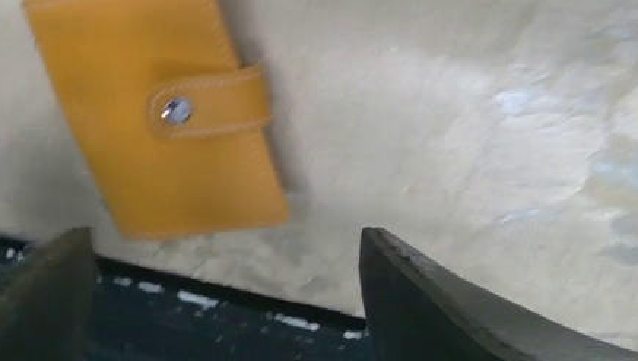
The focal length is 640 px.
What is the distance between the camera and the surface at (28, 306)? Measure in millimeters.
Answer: Approximately 95 millimeters.
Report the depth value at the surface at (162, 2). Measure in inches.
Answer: Approximately 7.8 inches.
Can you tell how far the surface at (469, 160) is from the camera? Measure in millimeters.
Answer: Approximately 227 millimeters.
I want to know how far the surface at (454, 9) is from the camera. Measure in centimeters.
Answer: Approximately 20.1 centimeters.
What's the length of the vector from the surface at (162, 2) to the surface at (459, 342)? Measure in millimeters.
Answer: Approximately 152 millimeters.
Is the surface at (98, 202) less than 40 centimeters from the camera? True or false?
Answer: True.
